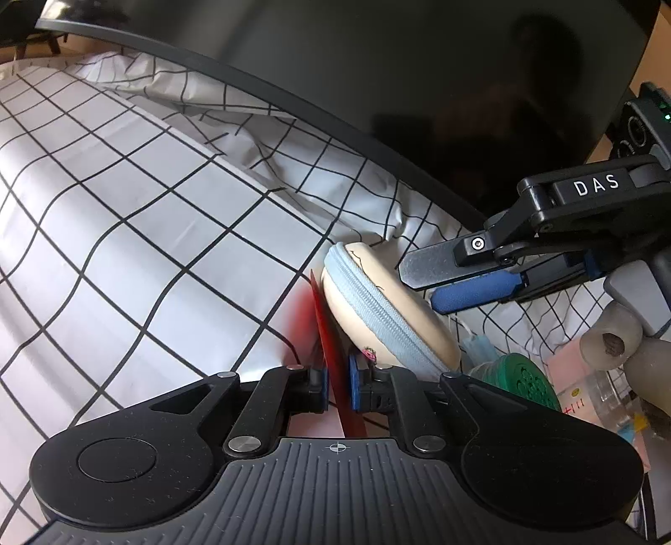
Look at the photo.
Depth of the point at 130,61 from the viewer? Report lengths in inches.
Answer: About 9.2 inches.
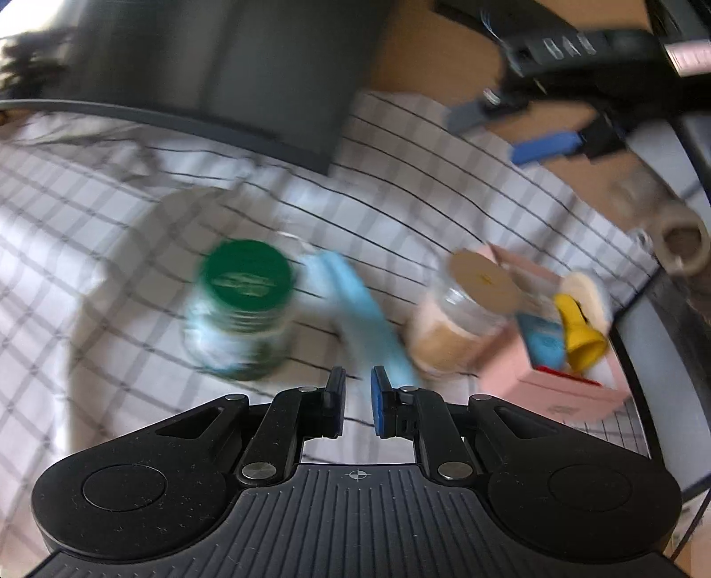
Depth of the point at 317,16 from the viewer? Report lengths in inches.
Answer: About 8.5 inches.
